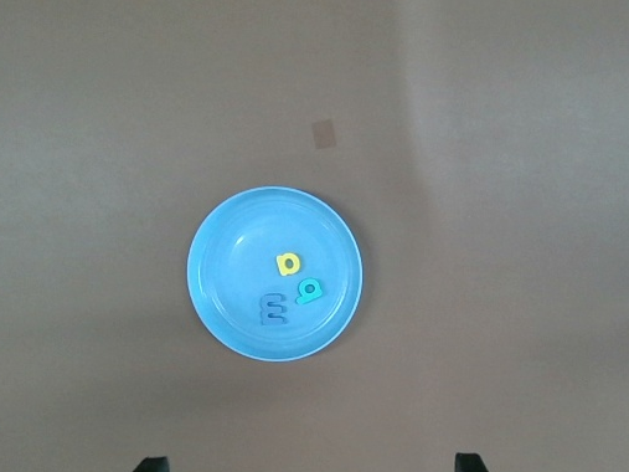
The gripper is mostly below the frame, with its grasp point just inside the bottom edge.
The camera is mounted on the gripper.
> Need to know: does aligning with the blue plate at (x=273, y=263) require a leftward move of the jaws? Answer in JSON.
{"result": true}
> Distance of the blue plate from the lens in cm? Answer in JSON.
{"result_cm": 55.9}
> on the wrist cam picture how far up or down is the blue plate from where the fingers aim
I need it in cm. Answer in JSON. Count up as positive.
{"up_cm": 4.9}
